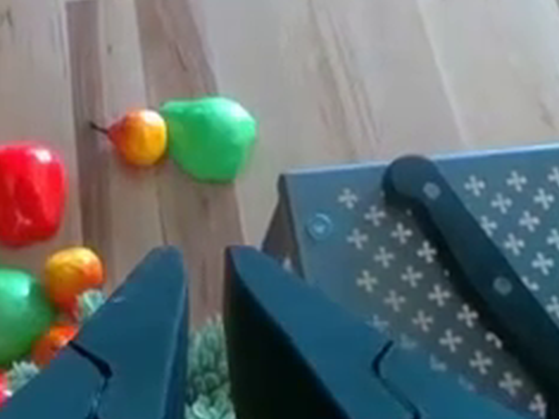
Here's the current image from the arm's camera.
- How far away from the viewer does the black-handled knife at x=500, y=284 sit, in mm?
- Its depth is about 281mm.
- which is deeper the spot at pixel x=329, y=367 or the spot at pixel x=39, y=144
- It's the spot at pixel x=39, y=144.
- Can you tell how far the spot at pixel x=426, y=44 is from the camera, in mm?
- Close to 491mm.
- Which of these two is further from the camera: the spot at pixel x=3, y=79, the spot at pixel x=448, y=303?
- The spot at pixel x=3, y=79, it's more distant.
- What's the straight distance from the spot at pixel x=3, y=79 over to the black-handled knife at x=500, y=284, in mm?
- Best guess: 308mm.
- How far away from the viewer does the spot at pixel x=17, y=8 sit, in mm?
- About 463mm.
